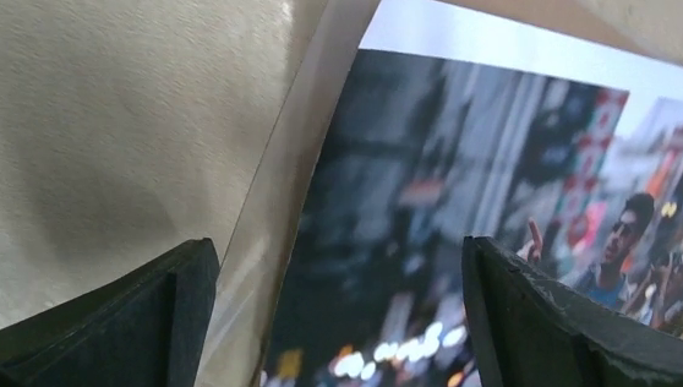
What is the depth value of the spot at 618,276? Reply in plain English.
Approximately 0.313 metres.
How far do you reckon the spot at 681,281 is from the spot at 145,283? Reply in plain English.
Estimated: 0.387 metres.
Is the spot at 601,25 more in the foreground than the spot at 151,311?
Nope.
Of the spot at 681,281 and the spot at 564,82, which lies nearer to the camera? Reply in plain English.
The spot at 564,82, by the look of it.
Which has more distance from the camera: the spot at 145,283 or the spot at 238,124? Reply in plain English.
The spot at 238,124.
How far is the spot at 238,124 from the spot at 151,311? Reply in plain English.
They're about 0.065 metres apart.
